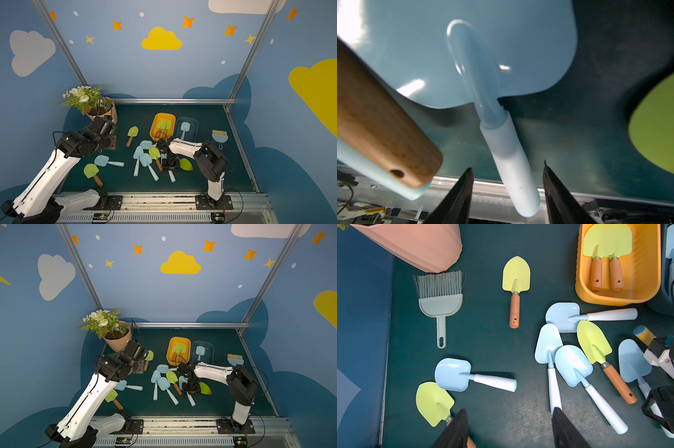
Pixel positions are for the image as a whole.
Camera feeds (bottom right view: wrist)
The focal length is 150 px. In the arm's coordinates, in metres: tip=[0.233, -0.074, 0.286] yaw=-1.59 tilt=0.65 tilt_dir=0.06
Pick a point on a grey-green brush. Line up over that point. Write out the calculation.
Grey-green brush: at (440, 300)
Spot straight below the gripper: (517, 364)
Offset right in the picture ≈ -0.200 m
Offset up in the picture ≈ 0.154 m
Picture right, in the arm's axes = (cos(yaw), sin(yaw)) = (cos(-1.59), sin(-1.59)) = (-0.019, -1.000)
Picture up, in the arm's axes = (-sin(yaw), cos(yaw)) = (1.000, -0.019)
Move = offset right × picture right + offset up × picture up = -0.200 × (-0.019, -1.000) + 0.154 × (1.000, -0.019) = (0.158, 0.197) m
Target = tip + move = (0.233, -0.074) + (0.158, 0.197) = (0.391, 0.123) m
Length of the move = √(0.158² + 0.197²) = 0.253 m
Lined up before moving (within 0.02 m)? 0.253 ≥ 0.02, so no
